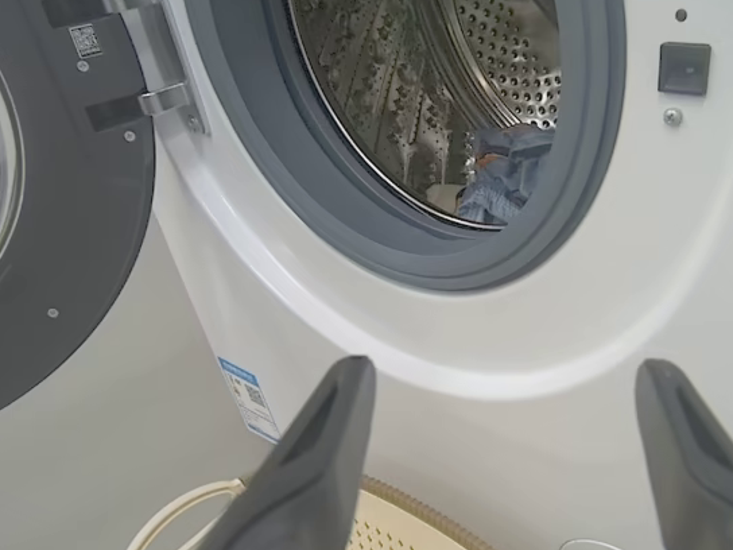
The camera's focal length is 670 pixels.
Q: How much farther away does the point at (332,64) sit than the point at (493,206)? (in cm) A rough figure will do.
A: 16
Q: Which one is more in the foreground, the point at (582,461) or the point at (100,409)?
A: point at (582,461)
Q: Is the point at (571,508) at less than 30 centimetres from the camera?
A: No.
